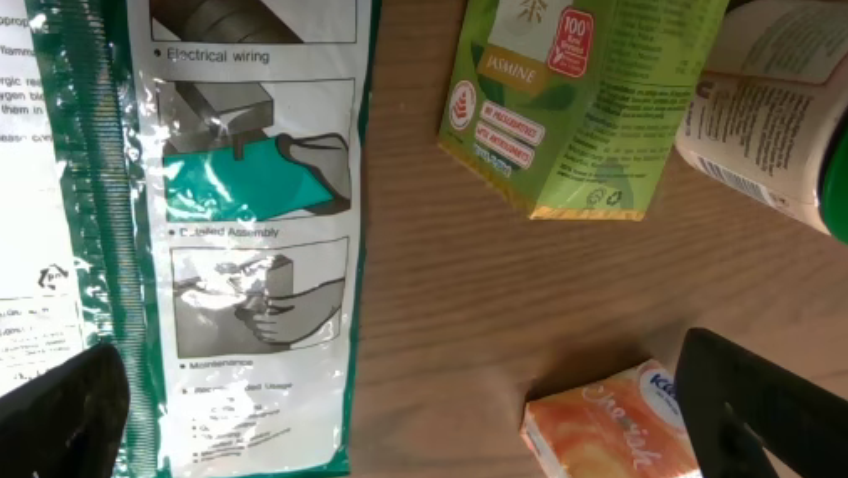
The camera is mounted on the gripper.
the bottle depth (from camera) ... 6 inches.
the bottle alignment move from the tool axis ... Right 5 inches and up 1 inch.
